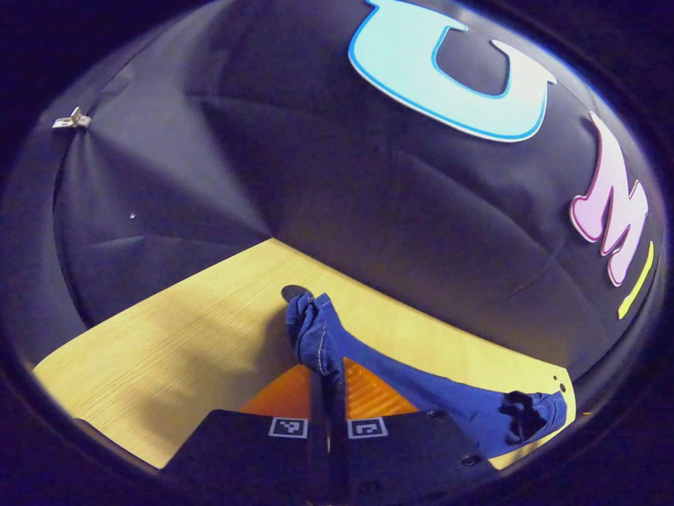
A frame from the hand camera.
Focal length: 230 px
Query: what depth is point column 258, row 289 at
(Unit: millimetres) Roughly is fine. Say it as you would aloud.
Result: Three hundred thirteen millimetres.
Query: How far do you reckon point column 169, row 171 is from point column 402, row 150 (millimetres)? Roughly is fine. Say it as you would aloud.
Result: Four hundred three millimetres.
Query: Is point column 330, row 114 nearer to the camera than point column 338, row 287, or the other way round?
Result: Point column 330, row 114.
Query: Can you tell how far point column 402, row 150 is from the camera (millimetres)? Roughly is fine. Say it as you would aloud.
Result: Two hundred sixty-nine millimetres.
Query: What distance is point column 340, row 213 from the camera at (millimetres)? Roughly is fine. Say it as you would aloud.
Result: Three hundred seventy-three millimetres.
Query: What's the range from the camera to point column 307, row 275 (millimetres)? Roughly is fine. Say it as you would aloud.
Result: Three hundred ninety-seven millimetres.
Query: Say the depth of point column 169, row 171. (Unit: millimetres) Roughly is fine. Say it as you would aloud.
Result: Three hundred seven millimetres.
